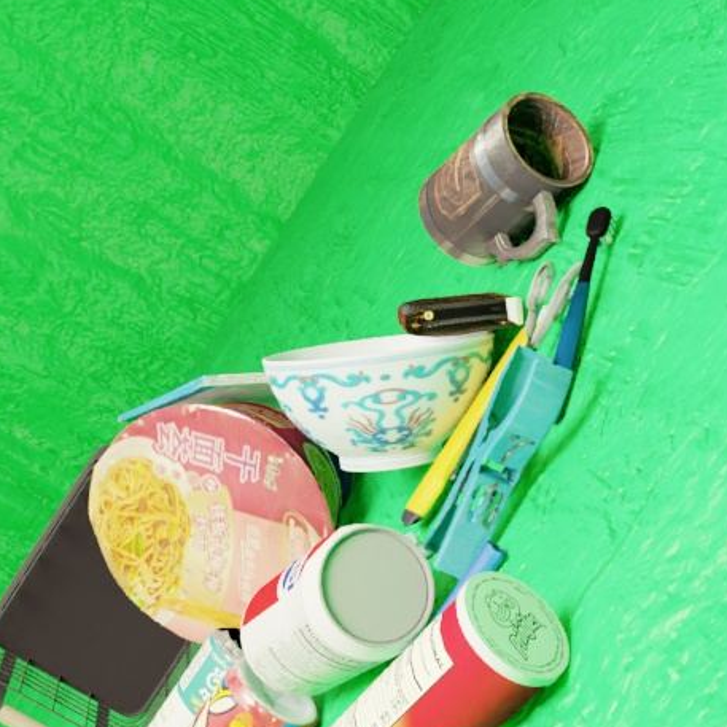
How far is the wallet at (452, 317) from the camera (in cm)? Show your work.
Opposite edges: (398, 319), (522, 308)
Actual span ≈ 8.0 cm
Span in pixels = √((522 − 398)² + (319 − 308)²) = 124 px
Focal length ≈ 1460 px
Depth = focal length × actual span / span in pixels = 1460 × 8.0 / 124 = 94.2 cm
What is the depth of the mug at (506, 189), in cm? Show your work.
Opposite edges: (446, 254), (579, 121)
Actual span ≈ 13.0 cm
Span in pixels = √((579 − 446)² + (254 − 121)²) = 188 px
Depth = focal length × actual span / span in pixels = 1460 × 13.0 / 188 = 101.0 cm
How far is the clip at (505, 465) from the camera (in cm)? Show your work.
Opposite edges: (551, 359), (442, 577)
Actual span ≈ 12.1 cm
Span in pixels = √((551 − 442)² + (577 − 359)²) = 244 px
Depth = focal length × actual span / span in pixels = 1460 × 12.1 / 244 = 72.4 cm
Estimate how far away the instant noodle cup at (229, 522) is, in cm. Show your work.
Opposite edges: (119, 586), (287, 418)
Actual span ≈ 16.6 cm
Span in pixels = √((287 − 119)² + (586 − 418)²) = 238 px
Depth = focal length × actual span / span in pixels = 1460 × 16.6 / 238 = 101.8 cm
